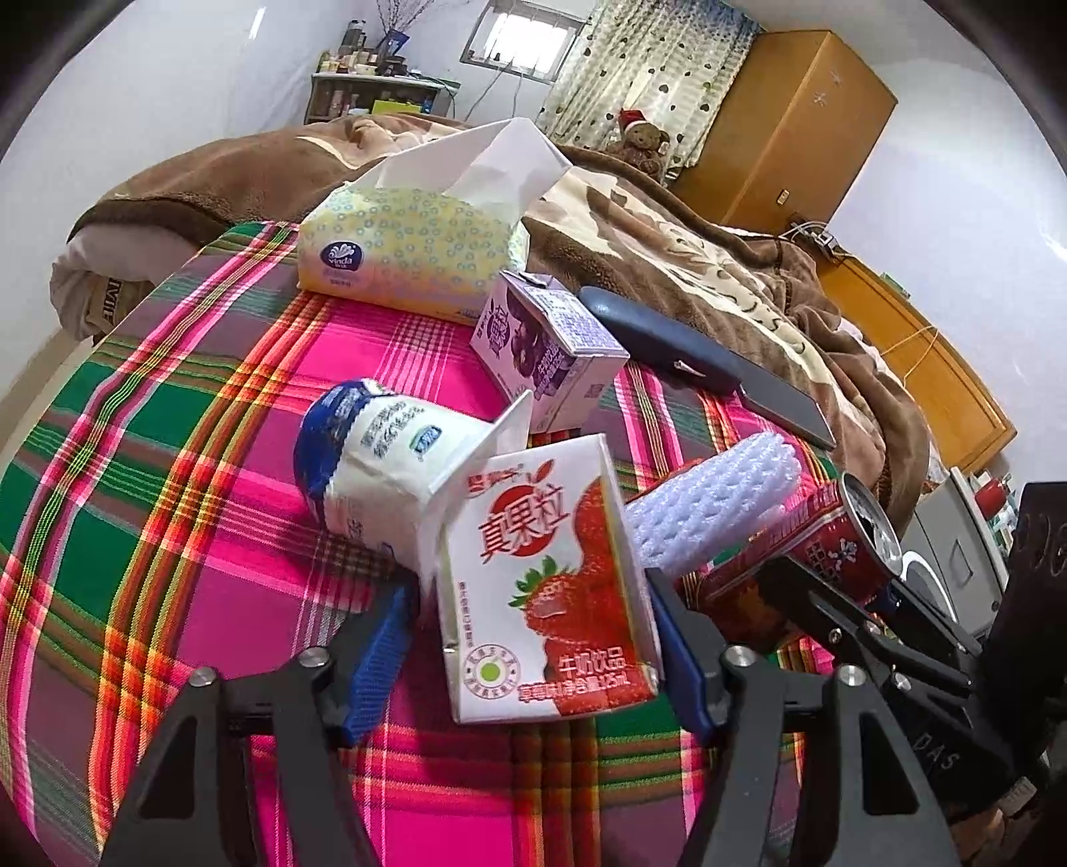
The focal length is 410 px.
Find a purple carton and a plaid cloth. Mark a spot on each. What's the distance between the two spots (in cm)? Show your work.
Purple carton: at (547, 354), depth ≈ 16.6 cm
Plaid cloth: at (201, 467), depth ≈ 11.7 cm
Gap in the image plane ≈ 13.8 cm
Depth gap = 16.6 - 11.7 = 4.9 cm
Straight-line distance = √(gap in the image plane² + depth gap²) = √(13.8² + 4.9²) = 14.6 cm
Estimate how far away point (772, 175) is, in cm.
125.7
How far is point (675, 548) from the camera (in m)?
0.127
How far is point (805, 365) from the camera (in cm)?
61.5
